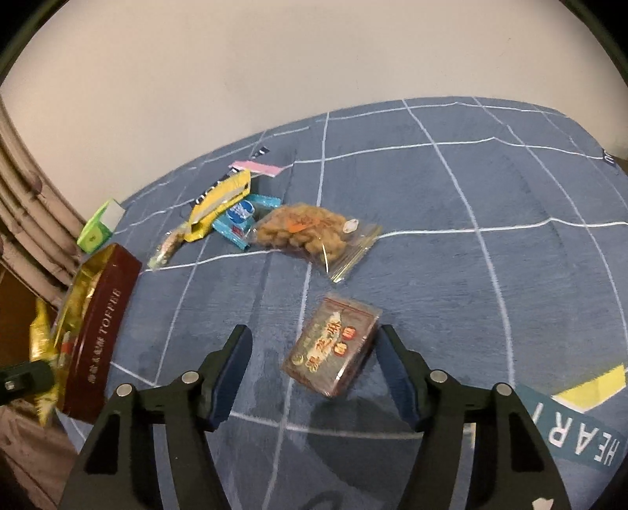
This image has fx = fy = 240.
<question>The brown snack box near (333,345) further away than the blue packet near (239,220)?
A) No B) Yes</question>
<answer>A</answer>
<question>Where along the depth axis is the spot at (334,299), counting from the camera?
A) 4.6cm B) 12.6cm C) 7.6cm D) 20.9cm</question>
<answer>B</answer>
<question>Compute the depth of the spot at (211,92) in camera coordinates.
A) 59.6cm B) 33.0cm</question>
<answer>B</answer>
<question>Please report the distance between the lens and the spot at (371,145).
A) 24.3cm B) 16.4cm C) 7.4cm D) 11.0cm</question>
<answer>A</answer>
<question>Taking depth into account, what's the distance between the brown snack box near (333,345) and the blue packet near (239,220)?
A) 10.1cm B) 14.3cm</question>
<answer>B</answer>
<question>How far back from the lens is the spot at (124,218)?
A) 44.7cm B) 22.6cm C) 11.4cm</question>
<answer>A</answer>
